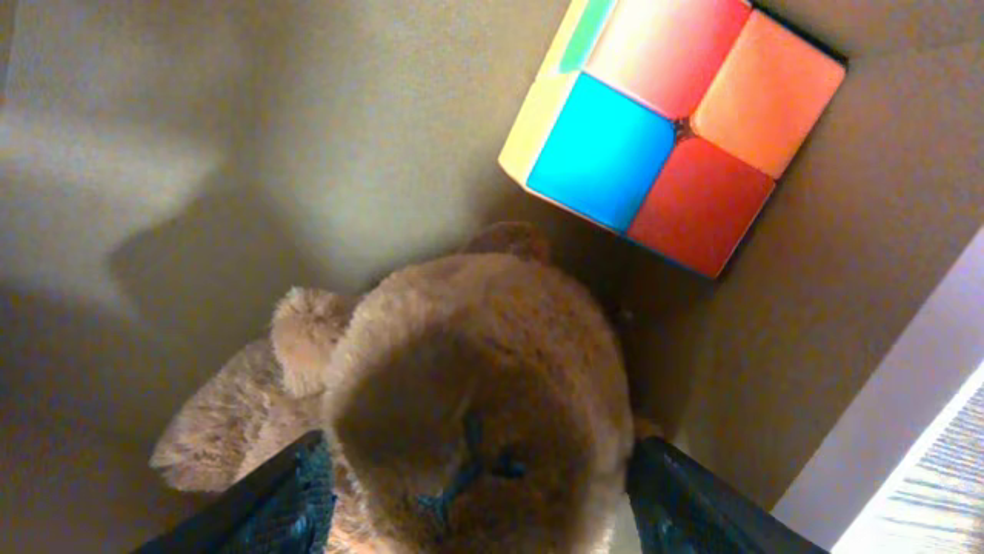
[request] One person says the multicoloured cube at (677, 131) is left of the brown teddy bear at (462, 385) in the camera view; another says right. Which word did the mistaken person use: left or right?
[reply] left
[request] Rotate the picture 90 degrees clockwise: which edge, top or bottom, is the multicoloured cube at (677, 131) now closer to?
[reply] bottom
